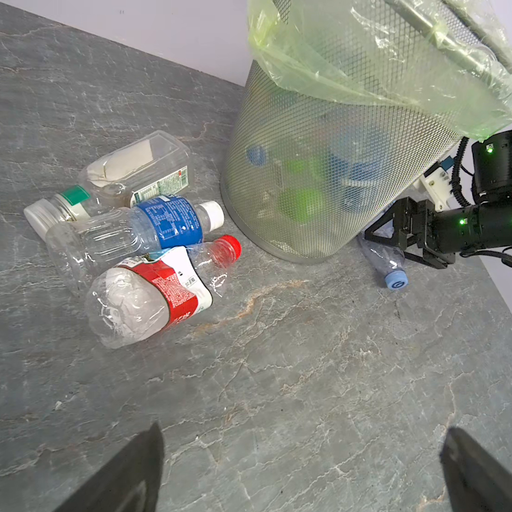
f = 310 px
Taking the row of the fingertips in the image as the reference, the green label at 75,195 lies above it.
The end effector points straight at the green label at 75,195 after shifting 203 millimetres to the left and 17 millimetres up.
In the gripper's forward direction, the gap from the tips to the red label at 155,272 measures 177 millimetres.
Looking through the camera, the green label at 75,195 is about 293 millimetres away.
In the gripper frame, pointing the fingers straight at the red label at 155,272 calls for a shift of 115 millimetres to the left and 31 millimetres down.
